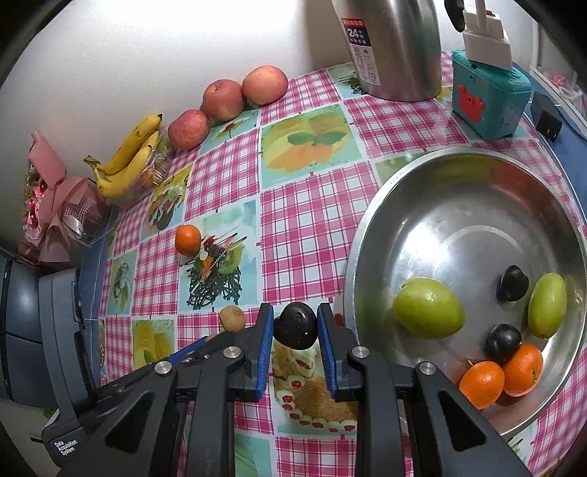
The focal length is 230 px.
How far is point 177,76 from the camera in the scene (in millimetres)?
280

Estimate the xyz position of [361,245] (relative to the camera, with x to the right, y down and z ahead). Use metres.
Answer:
(0.048, -0.005, 0.151)

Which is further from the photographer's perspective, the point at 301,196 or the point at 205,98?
the point at 205,98

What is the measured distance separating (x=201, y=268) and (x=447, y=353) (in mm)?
261

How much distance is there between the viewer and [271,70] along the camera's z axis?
0.264 meters

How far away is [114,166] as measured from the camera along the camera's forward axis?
1.101 ft

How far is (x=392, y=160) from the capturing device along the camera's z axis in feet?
0.640

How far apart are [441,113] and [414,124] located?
0.048 meters

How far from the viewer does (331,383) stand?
66mm

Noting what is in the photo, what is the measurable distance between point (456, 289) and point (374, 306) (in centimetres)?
7.2

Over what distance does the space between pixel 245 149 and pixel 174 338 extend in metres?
0.264

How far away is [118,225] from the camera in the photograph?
0.399m

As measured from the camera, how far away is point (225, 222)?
0.840ft

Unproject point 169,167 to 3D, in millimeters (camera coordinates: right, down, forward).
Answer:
(-243, -167, 374)

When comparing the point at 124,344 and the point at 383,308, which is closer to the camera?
the point at 383,308

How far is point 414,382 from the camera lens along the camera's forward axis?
0.061 m

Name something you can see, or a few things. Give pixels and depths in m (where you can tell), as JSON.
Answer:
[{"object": "glossy dark plum", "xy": [295, 326], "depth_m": 0.116}, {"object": "wide steel bowl", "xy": [366, 234], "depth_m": 0.152}, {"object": "steel kettle", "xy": [396, 48]}]

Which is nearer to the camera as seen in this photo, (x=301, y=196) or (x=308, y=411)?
(x=308, y=411)
